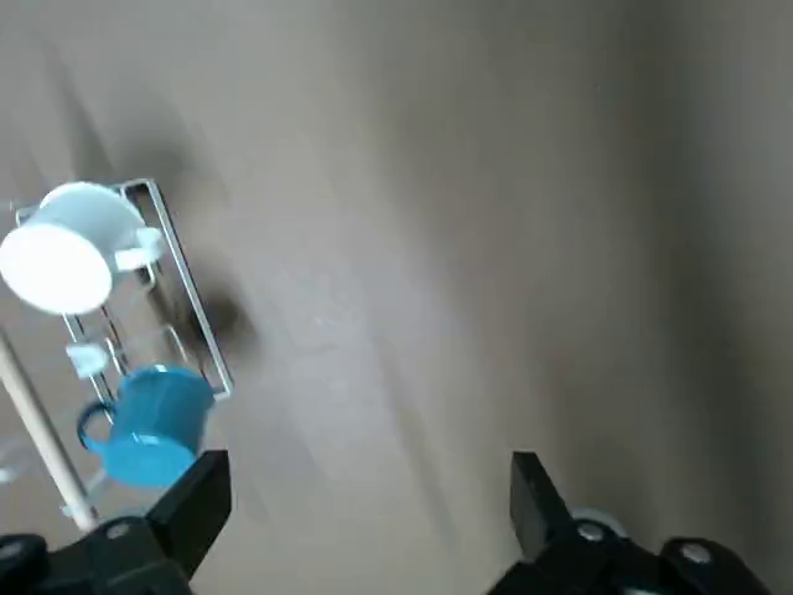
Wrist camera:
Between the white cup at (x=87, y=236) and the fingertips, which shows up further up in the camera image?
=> The white cup at (x=87, y=236)
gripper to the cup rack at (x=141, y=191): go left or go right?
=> left
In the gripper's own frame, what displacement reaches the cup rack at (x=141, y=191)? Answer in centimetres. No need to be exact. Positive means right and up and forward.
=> (-24, 12, 31)
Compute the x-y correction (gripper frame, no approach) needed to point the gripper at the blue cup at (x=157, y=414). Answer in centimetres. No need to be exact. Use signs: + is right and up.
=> (-18, -6)
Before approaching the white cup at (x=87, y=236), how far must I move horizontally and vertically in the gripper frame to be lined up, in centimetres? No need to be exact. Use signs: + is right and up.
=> (-20, 7)
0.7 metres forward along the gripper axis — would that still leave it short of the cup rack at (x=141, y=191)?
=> No
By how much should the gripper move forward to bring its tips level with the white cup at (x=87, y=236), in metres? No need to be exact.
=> 0.16
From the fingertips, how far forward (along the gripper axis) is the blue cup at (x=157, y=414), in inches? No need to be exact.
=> 8
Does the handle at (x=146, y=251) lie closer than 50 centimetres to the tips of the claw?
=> Yes
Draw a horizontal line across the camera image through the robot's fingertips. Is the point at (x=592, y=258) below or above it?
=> Above
